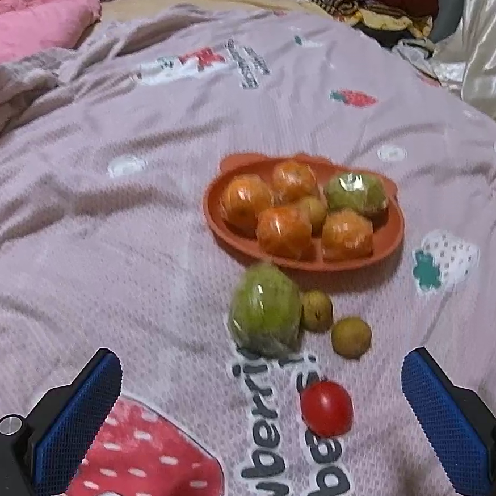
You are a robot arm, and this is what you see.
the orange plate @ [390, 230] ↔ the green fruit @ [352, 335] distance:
0.10 meters
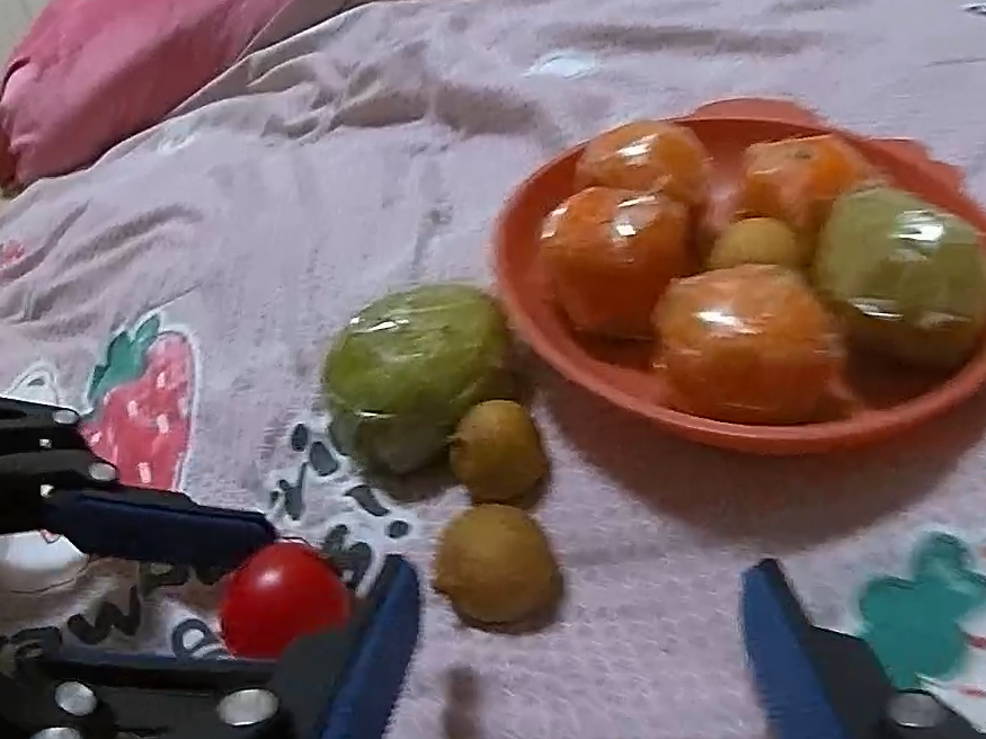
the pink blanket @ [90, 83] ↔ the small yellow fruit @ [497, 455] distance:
0.46 meters
